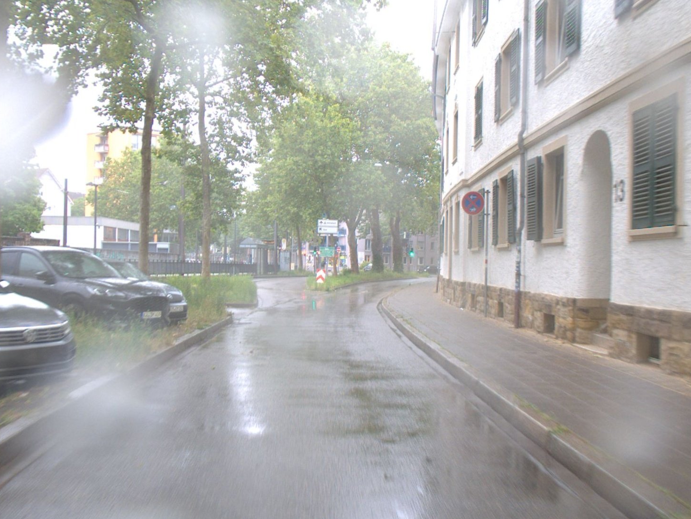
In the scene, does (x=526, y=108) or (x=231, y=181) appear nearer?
(x=526, y=108)

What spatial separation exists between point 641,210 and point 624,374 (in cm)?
248

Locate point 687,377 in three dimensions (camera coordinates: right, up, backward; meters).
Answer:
(3.84, -1.26, -8.71)

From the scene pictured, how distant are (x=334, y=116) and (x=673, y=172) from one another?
45948mm

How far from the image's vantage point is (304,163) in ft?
180

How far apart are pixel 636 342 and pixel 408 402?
163 inches

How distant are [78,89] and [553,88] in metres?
13.2

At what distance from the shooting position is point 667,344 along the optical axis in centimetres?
949

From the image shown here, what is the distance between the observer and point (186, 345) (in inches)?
509

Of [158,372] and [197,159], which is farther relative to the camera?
[197,159]

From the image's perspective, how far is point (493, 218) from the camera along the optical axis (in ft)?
65.0

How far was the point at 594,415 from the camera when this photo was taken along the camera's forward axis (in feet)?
21.8

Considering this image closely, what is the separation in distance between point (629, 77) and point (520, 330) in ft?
17.4

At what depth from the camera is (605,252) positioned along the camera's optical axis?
1262 centimetres

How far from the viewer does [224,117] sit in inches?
1263

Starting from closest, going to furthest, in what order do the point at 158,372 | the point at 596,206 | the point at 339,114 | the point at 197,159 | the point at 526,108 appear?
the point at 158,372 → the point at 596,206 → the point at 526,108 → the point at 197,159 → the point at 339,114

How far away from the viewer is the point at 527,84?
52.6ft

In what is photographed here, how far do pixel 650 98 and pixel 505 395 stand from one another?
15.1 feet

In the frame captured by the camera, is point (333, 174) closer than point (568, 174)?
No

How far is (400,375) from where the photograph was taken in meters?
9.84

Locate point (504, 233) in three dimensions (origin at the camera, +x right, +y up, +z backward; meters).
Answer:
(3.87, 0.59, -18.78)

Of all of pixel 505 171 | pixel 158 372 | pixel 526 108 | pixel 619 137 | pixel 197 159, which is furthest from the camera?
pixel 197 159

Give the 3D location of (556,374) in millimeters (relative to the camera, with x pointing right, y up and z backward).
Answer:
(2460, -1281, -9022)
